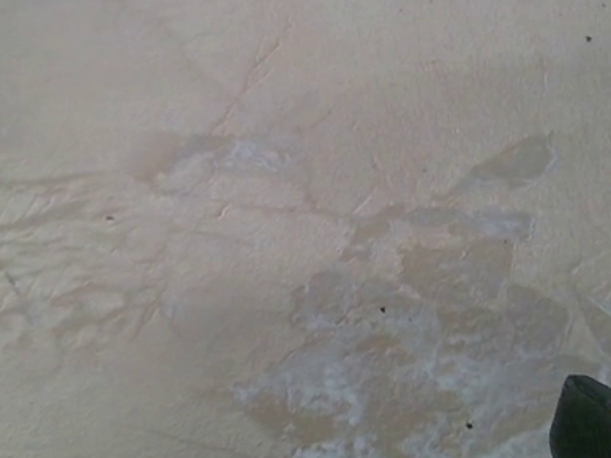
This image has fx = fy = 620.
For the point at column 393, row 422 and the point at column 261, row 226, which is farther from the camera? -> The point at column 261, row 226.
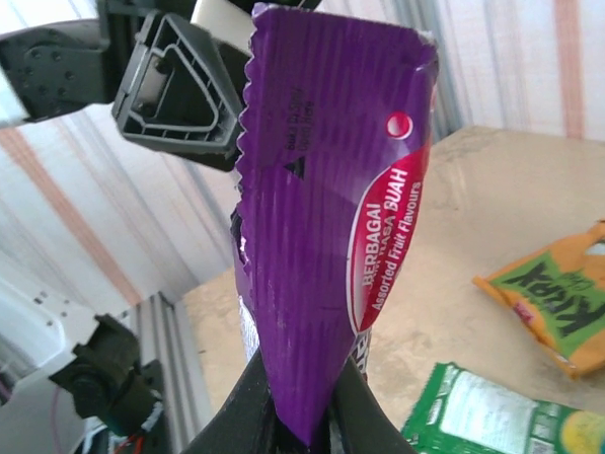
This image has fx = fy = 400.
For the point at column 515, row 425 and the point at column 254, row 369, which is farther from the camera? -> The point at column 515, row 425.
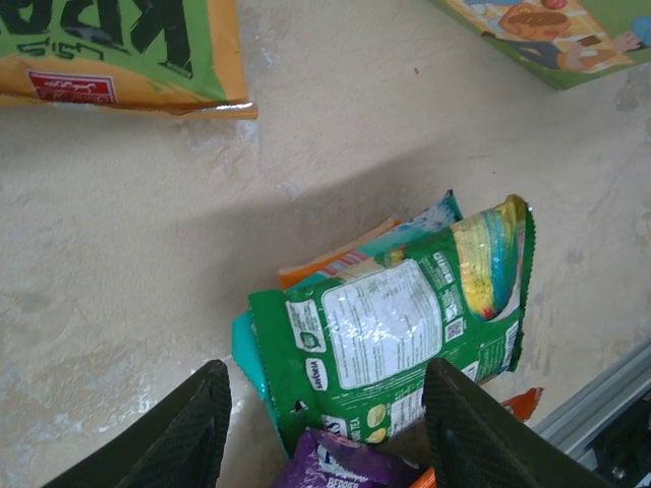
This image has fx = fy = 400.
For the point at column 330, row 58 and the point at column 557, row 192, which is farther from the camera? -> The point at column 557, row 192.
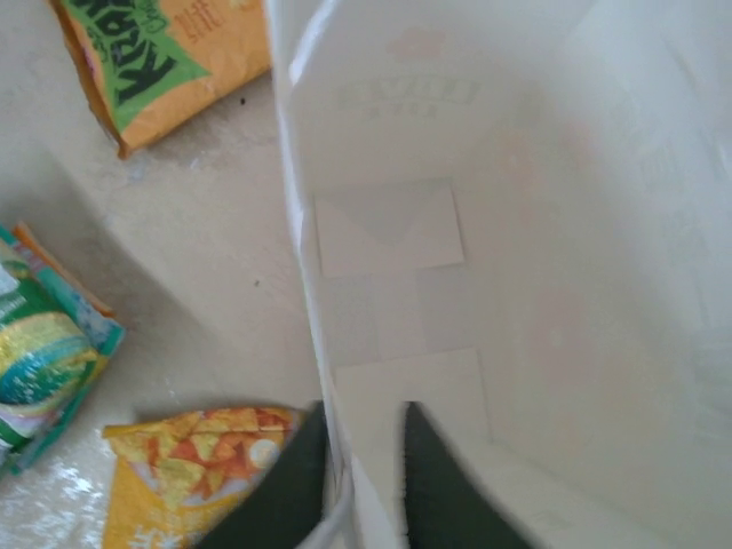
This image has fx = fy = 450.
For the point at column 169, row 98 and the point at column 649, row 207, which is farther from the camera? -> The point at column 169, row 98.
